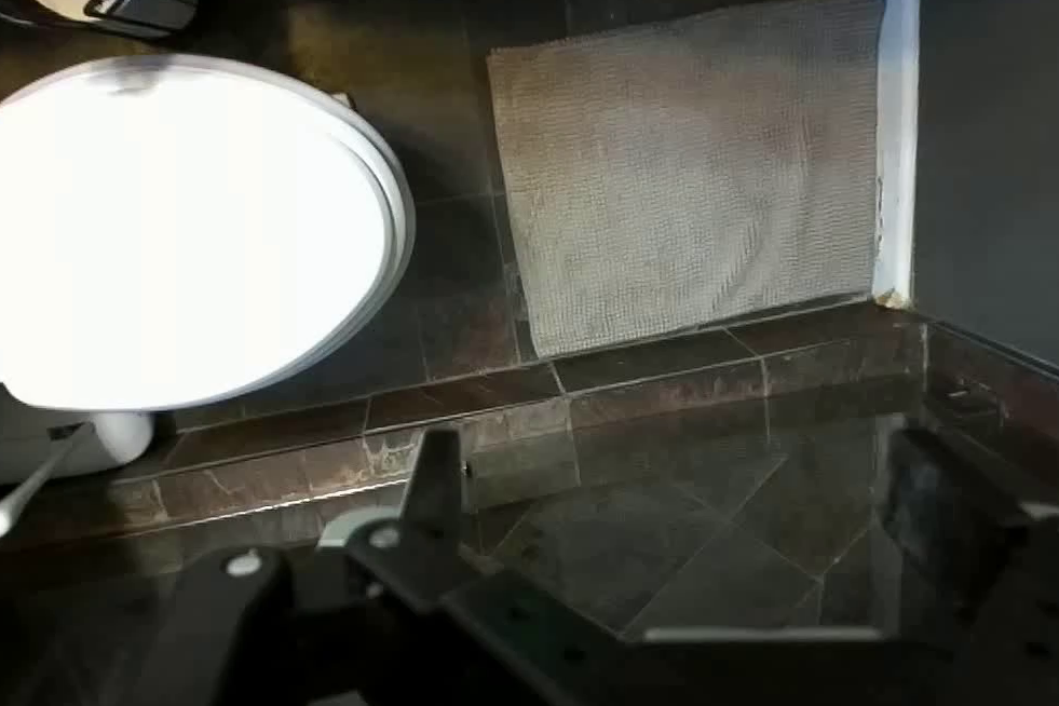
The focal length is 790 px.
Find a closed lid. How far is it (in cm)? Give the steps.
Position in the image: (164, 239)
Edges: (119, 57), (211, 403)
Span in the image = √((211 - 119)² + (403 - 57)²) = 358 px
True span ≈ 36.2 cm
Distance from the camera = focal length · true span / span in the image = 790 · 36.2 / 358 = 79.9 cm
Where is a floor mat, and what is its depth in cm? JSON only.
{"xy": [694, 173], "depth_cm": 124.0}
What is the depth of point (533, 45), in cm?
115.9
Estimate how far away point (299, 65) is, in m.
1.140
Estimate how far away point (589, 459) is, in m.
1.237
